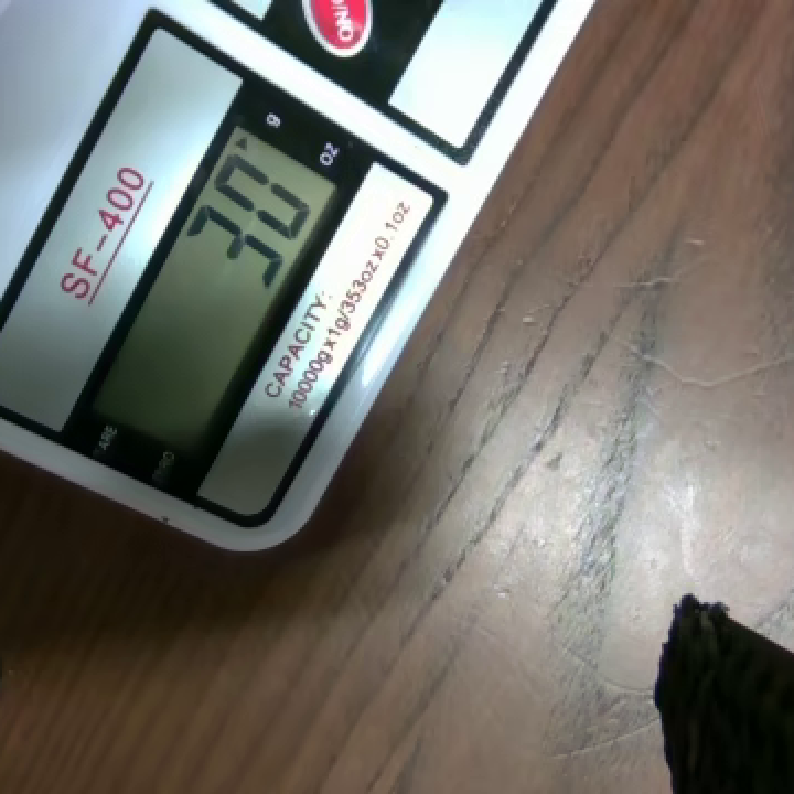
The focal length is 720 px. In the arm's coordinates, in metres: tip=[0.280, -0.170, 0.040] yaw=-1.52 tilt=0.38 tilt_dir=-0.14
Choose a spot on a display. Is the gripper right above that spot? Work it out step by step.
Display: pixel (219, 287)
Where the gripper would land: (309, 542)
Offset right in the image ≈ -0.016 m
Offset up in the image ≈ 0.050 m
Image right, in the arm's axes = (cos(yaw), sin(yaw)) = (cos(-1.52), sin(-1.52)) = (0.051, -0.999)
Image up, in the arm's axes = (-sin(yaw), cos(yaw)) = (0.999, 0.051)
Move = offset right * image right + offset up * image up = -0.016 * (0.051, -0.999) + 0.050 * (0.999, 0.051) = (0.049, 0.019) m
New position = tip + move = (0.280, -0.170) + (0.049, 0.019) = (0.329, -0.151) m
Length of the move = sqrt(0.049^2 + 0.019^2) = 0.053 m
Lined up (within 0.02 m)? 0.053 >= 0.02, so no
